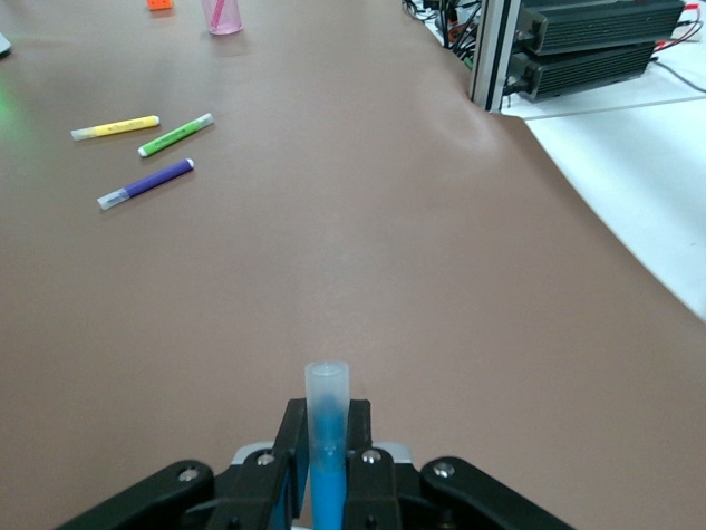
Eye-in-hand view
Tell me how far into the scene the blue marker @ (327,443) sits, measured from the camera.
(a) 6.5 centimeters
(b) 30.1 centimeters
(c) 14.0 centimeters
c

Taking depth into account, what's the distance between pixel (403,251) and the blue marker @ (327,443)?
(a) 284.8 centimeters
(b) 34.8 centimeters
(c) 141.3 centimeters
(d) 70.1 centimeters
b

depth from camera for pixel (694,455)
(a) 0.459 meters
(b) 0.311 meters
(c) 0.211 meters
b

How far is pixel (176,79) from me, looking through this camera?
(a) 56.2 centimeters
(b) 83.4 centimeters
b

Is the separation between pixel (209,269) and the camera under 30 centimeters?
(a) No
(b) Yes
a

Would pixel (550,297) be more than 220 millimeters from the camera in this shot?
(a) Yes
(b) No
a

